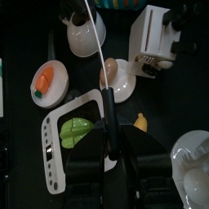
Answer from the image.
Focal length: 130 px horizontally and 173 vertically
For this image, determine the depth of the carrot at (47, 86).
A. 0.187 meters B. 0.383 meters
B.
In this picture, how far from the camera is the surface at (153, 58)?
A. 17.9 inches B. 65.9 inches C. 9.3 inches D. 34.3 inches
C.
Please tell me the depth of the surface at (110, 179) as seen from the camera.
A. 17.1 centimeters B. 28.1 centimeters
B.
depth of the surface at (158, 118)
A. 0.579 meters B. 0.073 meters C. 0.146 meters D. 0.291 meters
D.
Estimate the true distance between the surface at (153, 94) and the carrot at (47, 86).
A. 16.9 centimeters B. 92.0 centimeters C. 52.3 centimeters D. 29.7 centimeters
D.
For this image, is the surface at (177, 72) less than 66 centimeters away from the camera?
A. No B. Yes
B.
